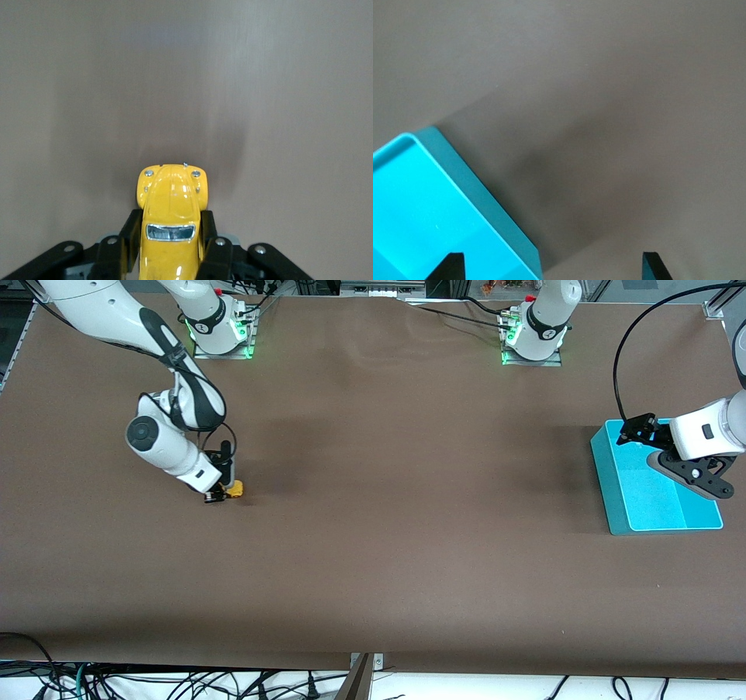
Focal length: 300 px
Relative to the camera, the bin at x=489, y=219 sits at a depth of 18 in.
In the left-right direction, the bin at x=489, y=219 is displaced from the claw by 5 in left.
